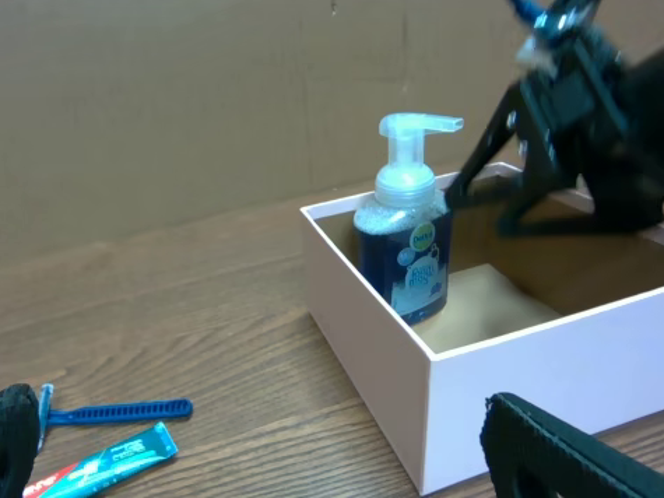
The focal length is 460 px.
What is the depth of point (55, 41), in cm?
49.0
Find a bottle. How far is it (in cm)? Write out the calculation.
Pixel: (404, 217)
Opposite edges: (355, 213), (450, 222)
Size in the image = √((450 − 355)² + (222 − 213)²) = 95 px
True size ≈ 6.7 cm
Depth = focal length × true size / size in the image = 460 × 6.7 / 95 = 32.4 cm
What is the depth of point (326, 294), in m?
0.34
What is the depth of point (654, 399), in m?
0.26
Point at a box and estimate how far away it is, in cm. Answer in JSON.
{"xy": [568, 328], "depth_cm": 20.9}
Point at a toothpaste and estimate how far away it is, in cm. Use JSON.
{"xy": [133, 455], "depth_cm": 28.5}
